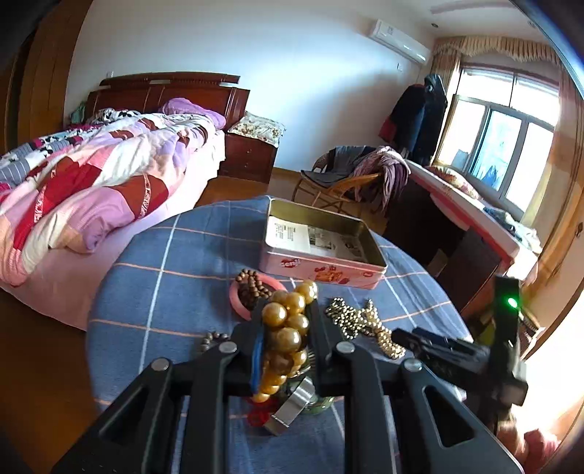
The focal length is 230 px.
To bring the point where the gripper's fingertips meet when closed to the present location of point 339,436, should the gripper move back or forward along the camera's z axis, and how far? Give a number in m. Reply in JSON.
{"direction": "forward", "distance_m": 0.019}

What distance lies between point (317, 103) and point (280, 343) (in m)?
2.608

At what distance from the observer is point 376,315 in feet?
0.955

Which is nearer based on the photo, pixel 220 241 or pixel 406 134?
pixel 220 241

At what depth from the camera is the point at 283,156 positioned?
242.3 cm

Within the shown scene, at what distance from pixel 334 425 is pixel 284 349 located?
0.150 metres

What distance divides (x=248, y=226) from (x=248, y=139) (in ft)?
6.081

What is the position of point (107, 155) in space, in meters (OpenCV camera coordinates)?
(-0.661, -0.347, 0.581)

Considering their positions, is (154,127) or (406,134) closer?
(154,127)

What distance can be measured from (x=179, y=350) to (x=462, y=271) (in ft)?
4.498

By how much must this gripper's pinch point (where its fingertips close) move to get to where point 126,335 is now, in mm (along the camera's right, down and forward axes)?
(-162, 54, 43)

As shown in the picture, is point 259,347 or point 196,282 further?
point 196,282

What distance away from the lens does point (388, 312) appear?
314 millimetres

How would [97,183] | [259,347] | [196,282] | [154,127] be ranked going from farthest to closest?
1. [154,127]
2. [97,183]
3. [196,282]
4. [259,347]

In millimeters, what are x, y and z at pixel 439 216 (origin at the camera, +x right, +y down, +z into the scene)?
(1226, -259, 1453)

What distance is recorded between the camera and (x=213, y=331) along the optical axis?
0.220 metres

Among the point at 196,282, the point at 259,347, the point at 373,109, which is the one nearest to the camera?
the point at 259,347

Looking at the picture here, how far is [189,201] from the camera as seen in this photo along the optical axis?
3.584 feet

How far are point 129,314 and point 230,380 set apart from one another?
204 millimetres

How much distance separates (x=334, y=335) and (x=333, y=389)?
2.5 centimetres

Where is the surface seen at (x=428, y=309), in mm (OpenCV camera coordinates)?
(258, 109, 333)

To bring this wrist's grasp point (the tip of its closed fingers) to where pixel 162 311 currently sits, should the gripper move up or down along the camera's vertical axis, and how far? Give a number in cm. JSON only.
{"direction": "down", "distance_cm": 3.6}

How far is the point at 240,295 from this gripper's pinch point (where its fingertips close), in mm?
141

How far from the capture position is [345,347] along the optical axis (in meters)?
0.073

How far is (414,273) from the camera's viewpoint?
0.408 meters

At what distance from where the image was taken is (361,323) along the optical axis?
274 mm

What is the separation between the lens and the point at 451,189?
1.071 metres
